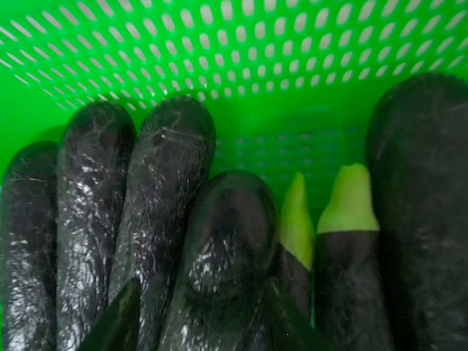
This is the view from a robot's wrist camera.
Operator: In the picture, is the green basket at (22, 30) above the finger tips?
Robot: Yes
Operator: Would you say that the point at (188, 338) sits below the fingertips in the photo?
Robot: Yes
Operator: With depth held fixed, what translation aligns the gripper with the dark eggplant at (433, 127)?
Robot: Right by 85 millimeters / up by 55 millimeters
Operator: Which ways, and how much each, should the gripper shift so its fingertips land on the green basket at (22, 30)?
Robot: Left by 69 millimeters / up by 86 millimeters / forward by 39 millimeters
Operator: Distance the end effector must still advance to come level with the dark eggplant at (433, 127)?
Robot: 22 millimeters
